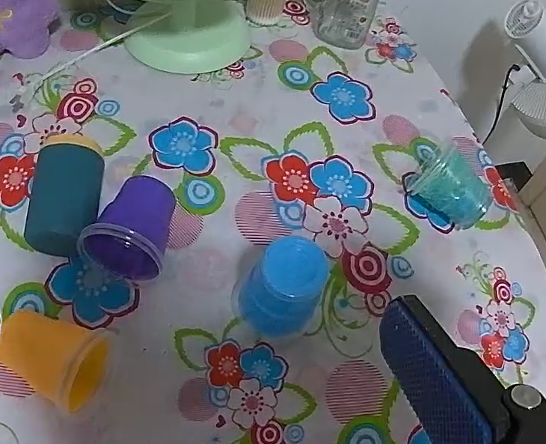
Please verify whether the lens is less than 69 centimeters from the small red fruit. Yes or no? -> This image doesn't seem to have a small red fruit in it.
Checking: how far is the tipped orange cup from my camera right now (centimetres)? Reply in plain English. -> Estimated at 29 centimeters.
